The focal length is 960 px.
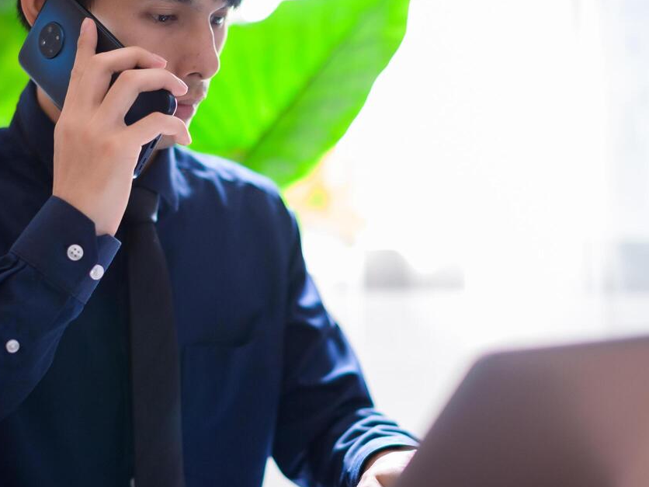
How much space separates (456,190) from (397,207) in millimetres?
125

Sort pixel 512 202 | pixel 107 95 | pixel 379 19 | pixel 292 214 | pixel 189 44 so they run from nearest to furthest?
1. pixel 107 95
2. pixel 189 44
3. pixel 292 214
4. pixel 379 19
5. pixel 512 202

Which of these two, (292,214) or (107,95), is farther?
(292,214)

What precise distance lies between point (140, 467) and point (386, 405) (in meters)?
1.20

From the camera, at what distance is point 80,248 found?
74cm

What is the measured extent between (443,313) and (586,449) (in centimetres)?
160

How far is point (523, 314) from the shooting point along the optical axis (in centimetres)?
201

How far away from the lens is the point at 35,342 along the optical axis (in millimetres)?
735

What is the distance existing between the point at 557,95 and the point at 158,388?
52.0 inches

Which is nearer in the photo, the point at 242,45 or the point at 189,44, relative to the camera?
the point at 189,44

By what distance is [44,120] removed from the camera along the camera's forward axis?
40.8 inches

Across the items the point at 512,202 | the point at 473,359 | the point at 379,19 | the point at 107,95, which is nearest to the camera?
the point at 473,359

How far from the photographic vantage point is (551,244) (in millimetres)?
1985

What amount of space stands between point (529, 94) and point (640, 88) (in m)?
0.23

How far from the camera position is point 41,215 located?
2.45ft

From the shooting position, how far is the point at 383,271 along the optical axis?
2077 mm

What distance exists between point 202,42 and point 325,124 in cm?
62

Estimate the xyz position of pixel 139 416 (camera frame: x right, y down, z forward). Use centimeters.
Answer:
(-18, 17, 91)

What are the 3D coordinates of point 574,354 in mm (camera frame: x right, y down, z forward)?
(104, 47, 408)

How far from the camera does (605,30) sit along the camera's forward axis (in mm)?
1996

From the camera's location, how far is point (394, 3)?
153 centimetres

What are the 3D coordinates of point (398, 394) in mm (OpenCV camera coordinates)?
(159, 325, 2067)

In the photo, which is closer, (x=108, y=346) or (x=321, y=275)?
(x=108, y=346)
